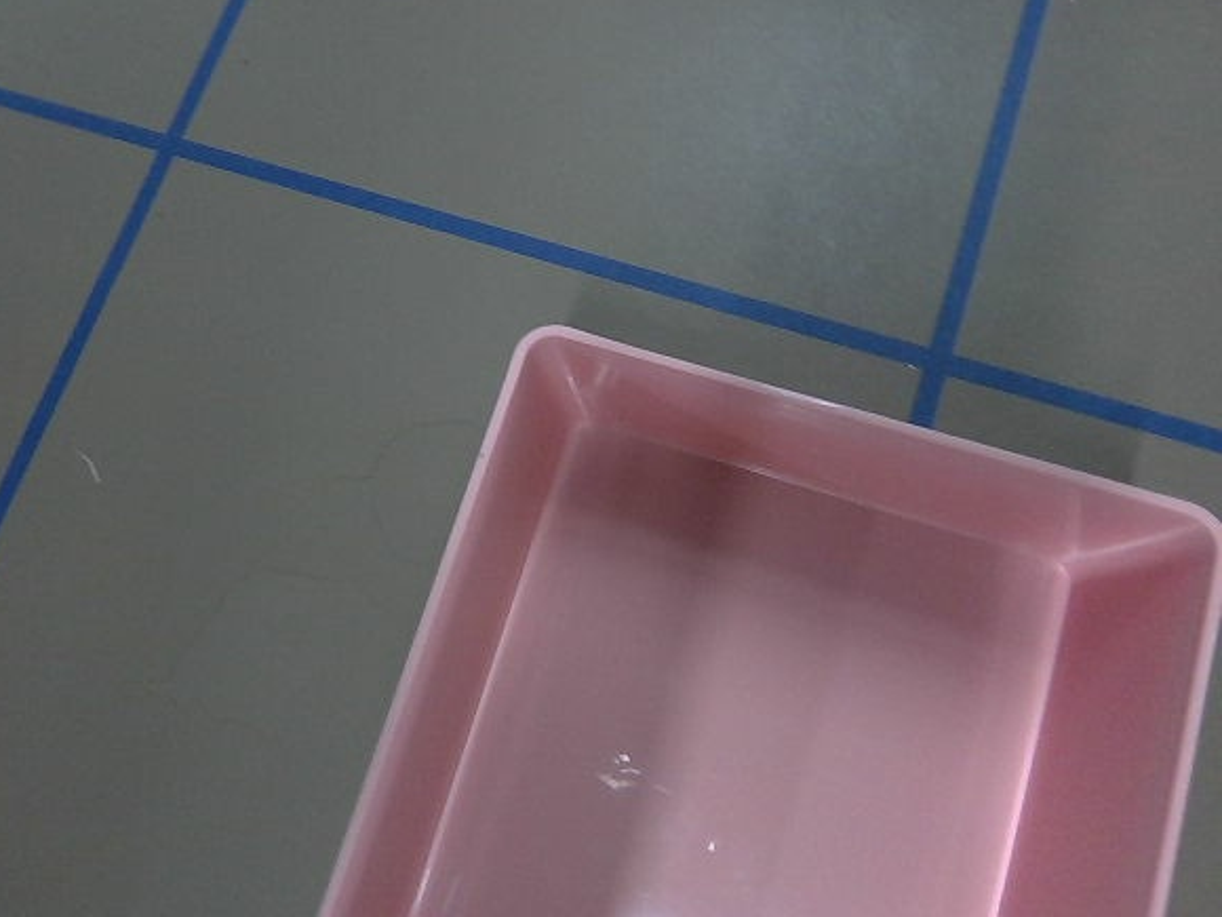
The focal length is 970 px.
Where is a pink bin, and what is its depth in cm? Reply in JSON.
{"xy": [765, 652], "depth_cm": 41.8}
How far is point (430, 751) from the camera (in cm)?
37.7
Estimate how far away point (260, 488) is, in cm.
46.5
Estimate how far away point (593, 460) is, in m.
0.446
